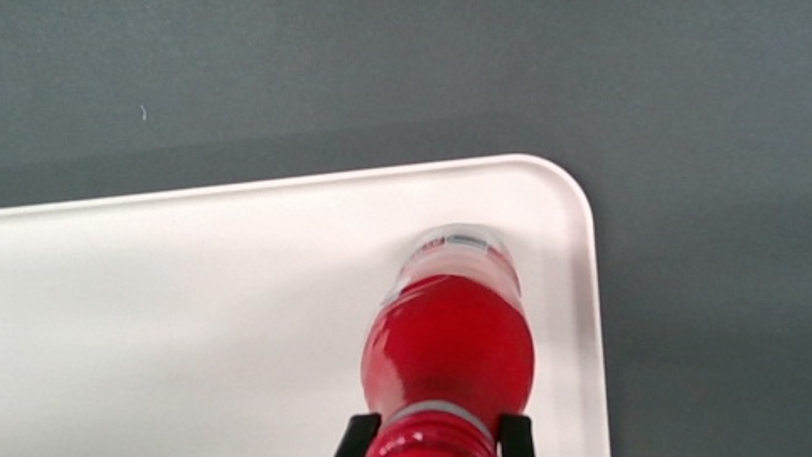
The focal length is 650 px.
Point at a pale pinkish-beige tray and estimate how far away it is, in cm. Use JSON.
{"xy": [181, 327], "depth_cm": 30.9}
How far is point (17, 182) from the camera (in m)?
0.301
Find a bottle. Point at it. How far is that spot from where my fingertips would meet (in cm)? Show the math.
Where the fingertips would meet: pixel (431, 452), depth ~ 15.5 cm
Bottle: pixel (447, 351), depth ~ 17.4 cm
Ahead = object depth - fingertip depth = 17.4 - 15.5 = 1.9 cm
Right of the fingertips ~ 0.3 cm
Down from the fingertips ~ -2.1 cm
Straight-line distance = sqrt(ahead**2 + right**2 + down**2) = sqrt(1.9**2 + 0.3**2 + (-2.1)**2) = 2.8 cm
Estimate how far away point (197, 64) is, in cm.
29.0
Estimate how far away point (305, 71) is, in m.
0.290
